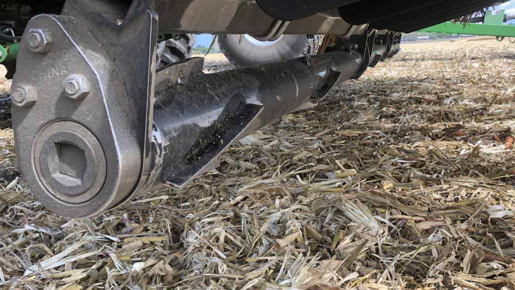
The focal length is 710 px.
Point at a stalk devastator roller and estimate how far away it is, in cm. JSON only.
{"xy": [136, 102], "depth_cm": 231.7}
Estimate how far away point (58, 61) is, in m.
2.308
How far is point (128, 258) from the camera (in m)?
2.714
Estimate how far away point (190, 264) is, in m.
2.699
